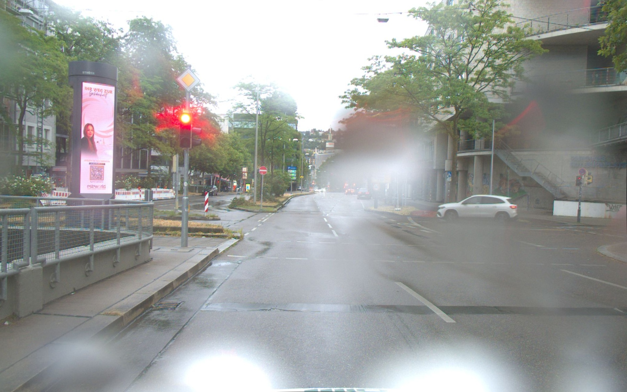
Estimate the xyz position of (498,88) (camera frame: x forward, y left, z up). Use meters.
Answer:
(36.78, -12.54, 6.93)

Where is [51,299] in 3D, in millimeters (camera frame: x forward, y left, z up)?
(6342, 3215, -1225)

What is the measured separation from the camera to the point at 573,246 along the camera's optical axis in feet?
54.5

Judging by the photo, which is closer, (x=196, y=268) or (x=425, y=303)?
(x=425, y=303)

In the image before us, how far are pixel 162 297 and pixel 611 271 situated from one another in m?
9.04

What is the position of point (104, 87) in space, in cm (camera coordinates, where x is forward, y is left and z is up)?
(1663, 675, 316)

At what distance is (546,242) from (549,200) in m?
25.0

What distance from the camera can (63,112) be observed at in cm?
3383

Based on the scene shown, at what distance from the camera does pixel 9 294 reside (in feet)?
17.7

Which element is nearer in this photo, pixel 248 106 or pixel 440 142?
pixel 248 106

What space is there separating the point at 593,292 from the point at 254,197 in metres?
37.3

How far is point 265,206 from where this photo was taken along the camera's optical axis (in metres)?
42.0

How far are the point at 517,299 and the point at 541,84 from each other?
38685mm

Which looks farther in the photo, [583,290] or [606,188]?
[606,188]

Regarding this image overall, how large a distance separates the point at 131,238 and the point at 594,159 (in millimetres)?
37845

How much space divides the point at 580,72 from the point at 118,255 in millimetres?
42164

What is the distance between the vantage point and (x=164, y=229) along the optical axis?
16852mm

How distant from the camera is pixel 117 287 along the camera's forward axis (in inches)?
292

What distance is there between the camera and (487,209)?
29127mm

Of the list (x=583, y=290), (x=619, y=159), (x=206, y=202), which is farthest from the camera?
(x=619, y=159)

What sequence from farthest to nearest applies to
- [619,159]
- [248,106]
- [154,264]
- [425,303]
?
[248,106], [619,159], [154,264], [425,303]

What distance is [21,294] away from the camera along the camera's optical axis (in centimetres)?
559

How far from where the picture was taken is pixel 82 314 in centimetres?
589
